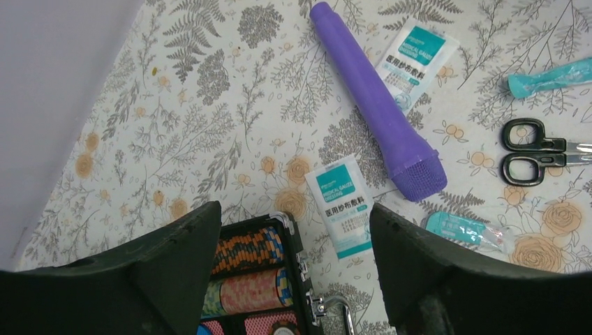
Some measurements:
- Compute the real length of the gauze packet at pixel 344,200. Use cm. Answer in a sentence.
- The longest visible dimension of the gauze packet at pixel 344,200 is 9.8 centimetres.
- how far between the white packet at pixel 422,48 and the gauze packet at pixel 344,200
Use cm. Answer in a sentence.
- The real-world distance between the white packet at pixel 422,48 and the gauze packet at pixel 344,200 is approximately 17.7 centimetres.
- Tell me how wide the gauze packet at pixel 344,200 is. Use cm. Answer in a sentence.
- The real-world width of the gauze packet at pixel 344,200 is close to 5.7 centimetres.
